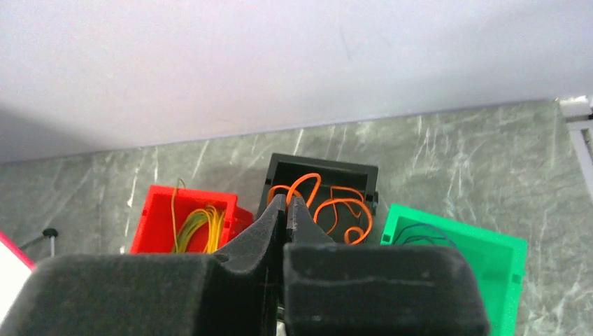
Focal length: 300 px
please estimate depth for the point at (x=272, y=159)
Approximately 346mm.
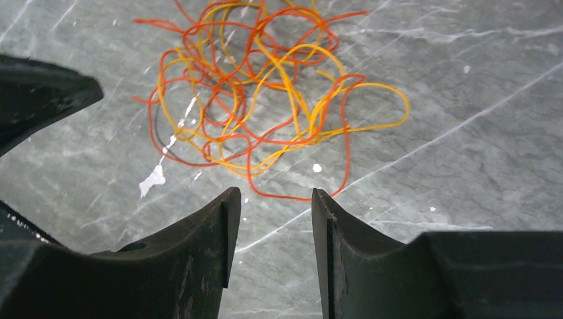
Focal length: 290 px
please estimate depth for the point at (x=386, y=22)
Approximately 208mm.
